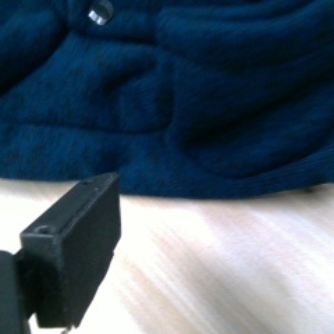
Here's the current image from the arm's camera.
Operator: Depth of the garment at (224, 89) from the viewer, in inches?
Robot: 5.1in
Operator: Depth of the point at (121, 316) from the viewer, in inches?
Robot: 5.3in
Operator: Depth of the point at (153, 124) from the viewer, in inches?
Robot: 6.3in
